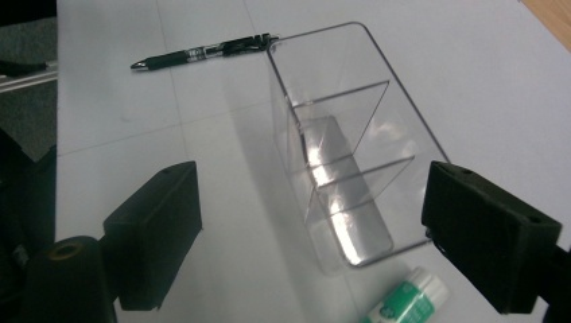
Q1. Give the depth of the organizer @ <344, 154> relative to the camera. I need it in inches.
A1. Approximately 9.8in.

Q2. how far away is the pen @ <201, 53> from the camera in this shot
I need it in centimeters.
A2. Approximately 28.6cm.

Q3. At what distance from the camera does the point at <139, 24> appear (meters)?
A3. Approximately 0.310m.

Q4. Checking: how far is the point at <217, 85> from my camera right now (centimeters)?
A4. Approximately 27.9cm.

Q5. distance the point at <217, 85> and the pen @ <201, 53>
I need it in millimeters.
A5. Approximately 38mm.

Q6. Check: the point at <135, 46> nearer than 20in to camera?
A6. Yes.

